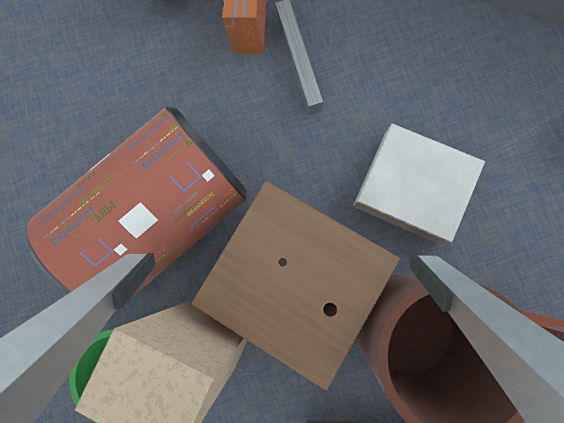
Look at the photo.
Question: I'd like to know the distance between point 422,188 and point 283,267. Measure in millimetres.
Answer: about 111 millimetres

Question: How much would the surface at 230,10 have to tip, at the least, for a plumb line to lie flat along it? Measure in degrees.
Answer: about 90°

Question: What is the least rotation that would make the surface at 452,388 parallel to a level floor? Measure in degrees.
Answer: about 89°

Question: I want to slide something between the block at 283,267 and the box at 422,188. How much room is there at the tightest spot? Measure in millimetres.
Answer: about 24 millimetres

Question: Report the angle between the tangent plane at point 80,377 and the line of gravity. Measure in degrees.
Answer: about 1°

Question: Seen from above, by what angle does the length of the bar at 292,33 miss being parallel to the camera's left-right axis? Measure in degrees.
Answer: about 74°

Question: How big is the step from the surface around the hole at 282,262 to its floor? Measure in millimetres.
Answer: about 4 millimetres

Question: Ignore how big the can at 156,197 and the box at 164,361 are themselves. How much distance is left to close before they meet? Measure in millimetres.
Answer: about 24 millimetres

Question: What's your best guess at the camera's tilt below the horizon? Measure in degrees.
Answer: about 82°

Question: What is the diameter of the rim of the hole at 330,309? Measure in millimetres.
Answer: about 7 millimetres

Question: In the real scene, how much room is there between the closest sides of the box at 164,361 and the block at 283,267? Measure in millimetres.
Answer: about 6 millimetres

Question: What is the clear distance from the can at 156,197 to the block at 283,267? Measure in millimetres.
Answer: about 12 millimetres

